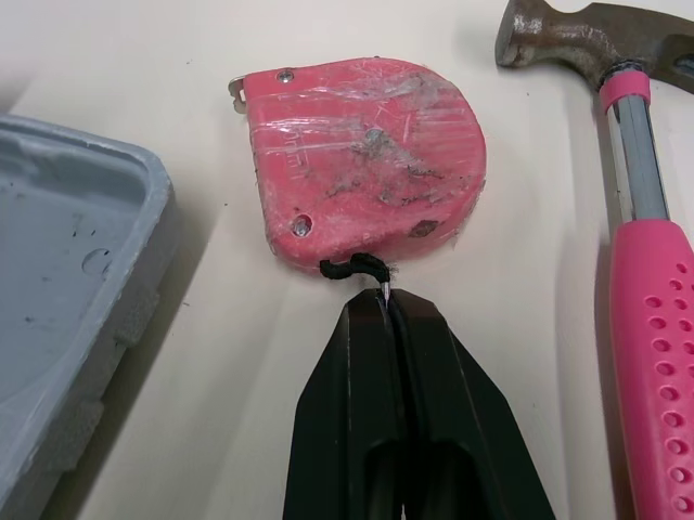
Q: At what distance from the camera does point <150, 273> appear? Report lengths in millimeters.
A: 90 millimeters.
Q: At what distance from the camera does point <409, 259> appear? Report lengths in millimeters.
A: 105 millimeters.
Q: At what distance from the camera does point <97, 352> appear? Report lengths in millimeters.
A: 78 millimeters.
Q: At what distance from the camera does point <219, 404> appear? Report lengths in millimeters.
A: 89 millimeters.
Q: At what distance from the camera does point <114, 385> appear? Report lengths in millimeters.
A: 93 millimeters.
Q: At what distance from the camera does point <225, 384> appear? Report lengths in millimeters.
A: 91 millimeters.
